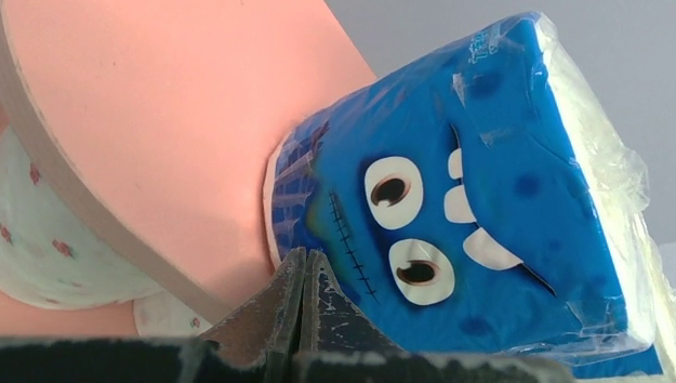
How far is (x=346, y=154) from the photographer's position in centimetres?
14.8

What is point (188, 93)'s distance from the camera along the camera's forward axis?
6.32 inches

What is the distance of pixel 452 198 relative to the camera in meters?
0.128

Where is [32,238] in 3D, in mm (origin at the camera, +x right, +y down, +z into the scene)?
(-129, 20, 192)

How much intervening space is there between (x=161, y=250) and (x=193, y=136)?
1.64 inches

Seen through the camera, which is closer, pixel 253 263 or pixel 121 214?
pixel 121 214

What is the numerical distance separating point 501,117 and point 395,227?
4.2cm

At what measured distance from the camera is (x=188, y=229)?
0.145m

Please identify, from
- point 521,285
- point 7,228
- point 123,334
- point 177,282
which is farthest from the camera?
point 123,334

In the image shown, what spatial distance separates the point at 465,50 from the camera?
0.128 meters

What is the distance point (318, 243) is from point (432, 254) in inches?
1.54

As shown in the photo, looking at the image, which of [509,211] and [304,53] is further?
[304,53]

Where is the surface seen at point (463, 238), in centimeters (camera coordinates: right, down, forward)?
(3.4, 1.3, 12.7)

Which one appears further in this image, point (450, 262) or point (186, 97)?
point (186, 97)

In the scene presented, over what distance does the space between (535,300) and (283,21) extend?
165 millimetres

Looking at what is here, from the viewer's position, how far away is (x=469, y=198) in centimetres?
12.5

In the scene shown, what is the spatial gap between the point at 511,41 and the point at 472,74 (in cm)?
1.2

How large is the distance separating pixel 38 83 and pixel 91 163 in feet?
0.079

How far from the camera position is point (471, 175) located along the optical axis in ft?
0.409

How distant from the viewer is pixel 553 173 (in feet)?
0.373

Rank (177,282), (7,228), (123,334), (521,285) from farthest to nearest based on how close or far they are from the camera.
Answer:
(123,334)
(7,228)
(177,282)
(521,285)

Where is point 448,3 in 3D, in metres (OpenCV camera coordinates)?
(0.091, -0.155, 0.391)

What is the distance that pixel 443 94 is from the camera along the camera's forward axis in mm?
130
